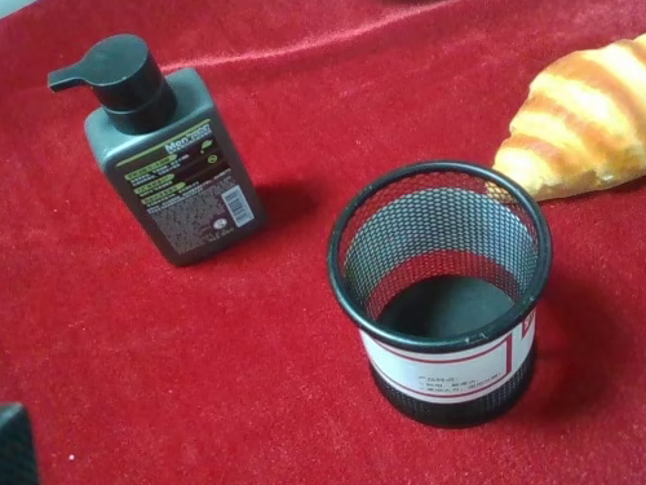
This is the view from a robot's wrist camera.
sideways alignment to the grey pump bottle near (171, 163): Left by 81 millimetres.
